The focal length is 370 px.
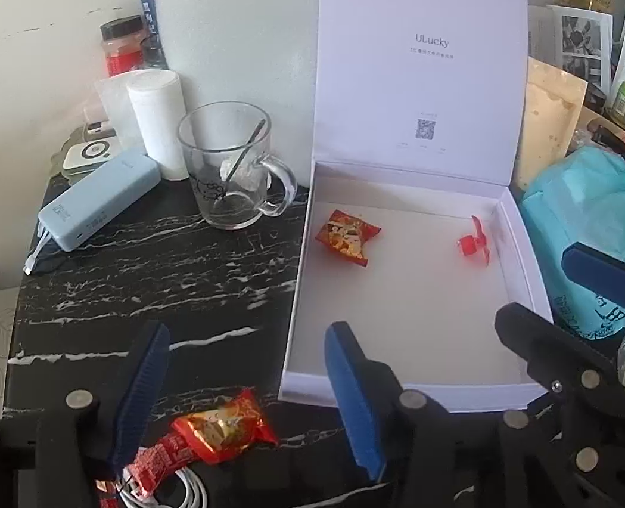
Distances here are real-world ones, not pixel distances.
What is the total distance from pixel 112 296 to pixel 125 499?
0.639ft

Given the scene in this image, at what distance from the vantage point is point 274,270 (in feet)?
1.150

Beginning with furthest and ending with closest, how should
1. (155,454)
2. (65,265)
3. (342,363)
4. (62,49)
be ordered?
(62,49), (65,265), (155,454), (342,363)

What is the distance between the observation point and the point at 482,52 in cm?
30.2

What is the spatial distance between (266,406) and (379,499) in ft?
0.386

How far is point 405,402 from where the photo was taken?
8.1cm

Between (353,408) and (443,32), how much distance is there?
13.77 inches

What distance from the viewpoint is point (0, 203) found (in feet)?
1.711

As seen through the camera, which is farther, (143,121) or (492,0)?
(143,121)

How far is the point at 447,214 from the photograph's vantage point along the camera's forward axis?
0.404 meters

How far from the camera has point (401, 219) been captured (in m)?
0.398

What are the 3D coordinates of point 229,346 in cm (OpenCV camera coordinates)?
(-6.8, 7.9, 29.7)

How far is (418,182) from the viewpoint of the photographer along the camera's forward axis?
1.229 ft

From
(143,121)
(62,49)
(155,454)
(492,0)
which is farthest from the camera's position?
(62,49)

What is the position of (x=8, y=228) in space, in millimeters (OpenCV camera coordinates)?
(-624, -44, 567)

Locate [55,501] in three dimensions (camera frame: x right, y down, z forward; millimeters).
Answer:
(-40, 44, 40)

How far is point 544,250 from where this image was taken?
1.099ft

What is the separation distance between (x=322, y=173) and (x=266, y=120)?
0.278 feet

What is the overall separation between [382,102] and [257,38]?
13.9 centimetres

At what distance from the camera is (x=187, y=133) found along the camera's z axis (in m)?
0.326

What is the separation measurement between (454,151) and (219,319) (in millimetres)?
284

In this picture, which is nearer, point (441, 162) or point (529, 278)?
point (529, 278)
